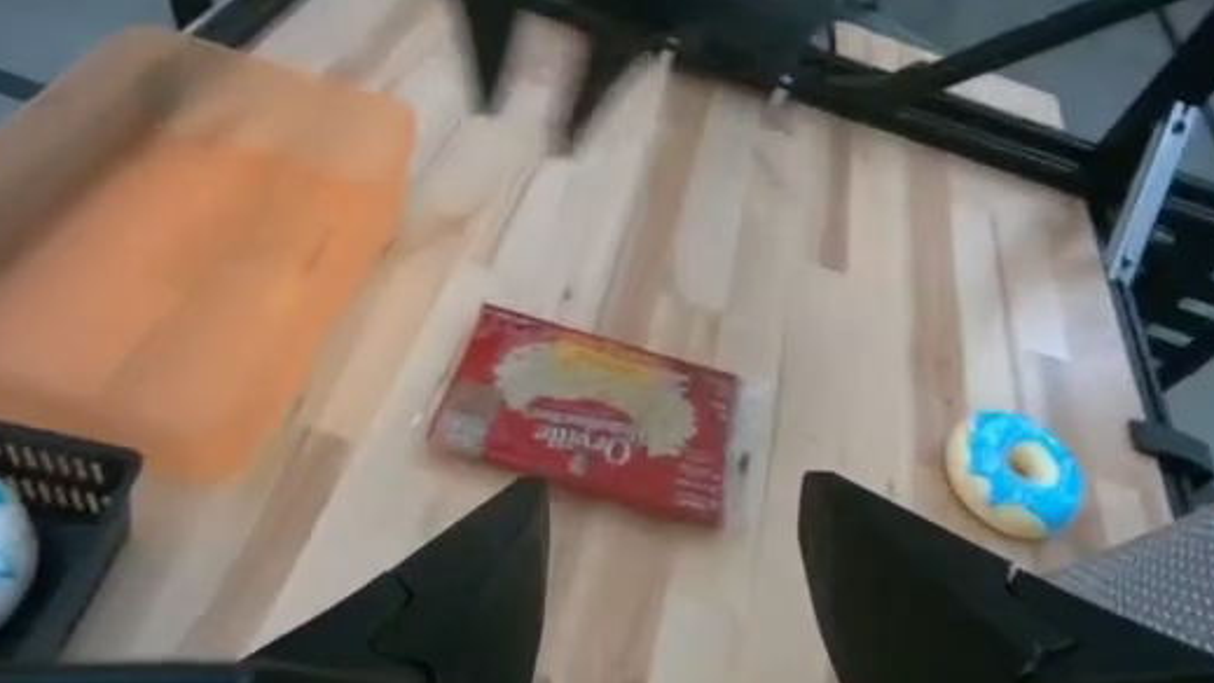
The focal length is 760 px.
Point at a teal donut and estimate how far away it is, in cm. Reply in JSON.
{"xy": [1002, 431], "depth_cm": 46.6}
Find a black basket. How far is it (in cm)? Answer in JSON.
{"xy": [73, 475], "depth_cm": 32.1}
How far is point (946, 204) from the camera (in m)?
0.655
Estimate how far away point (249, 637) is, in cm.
33.1
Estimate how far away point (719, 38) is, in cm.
23.7
